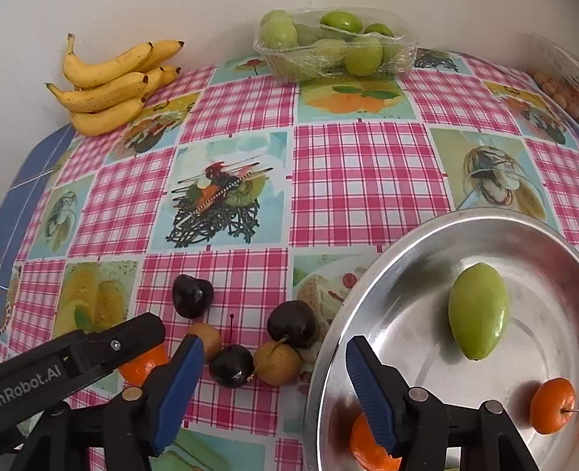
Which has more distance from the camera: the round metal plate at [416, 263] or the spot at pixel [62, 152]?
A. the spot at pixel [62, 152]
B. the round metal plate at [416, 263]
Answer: A.
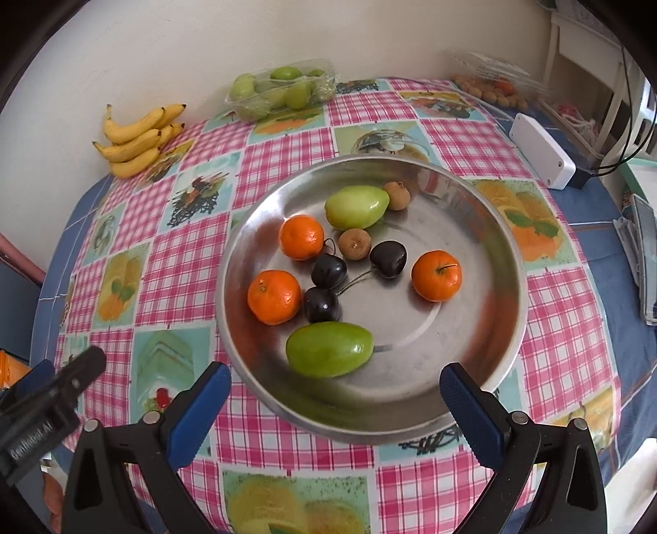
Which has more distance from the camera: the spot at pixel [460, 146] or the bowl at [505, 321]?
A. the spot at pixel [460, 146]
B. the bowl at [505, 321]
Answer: A.
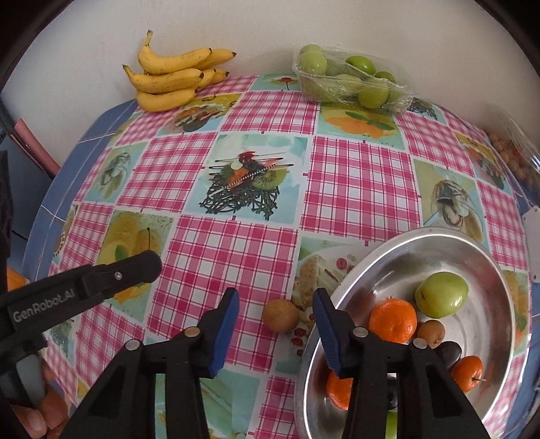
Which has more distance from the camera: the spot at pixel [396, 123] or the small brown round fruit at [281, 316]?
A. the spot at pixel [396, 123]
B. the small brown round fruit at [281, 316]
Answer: A.
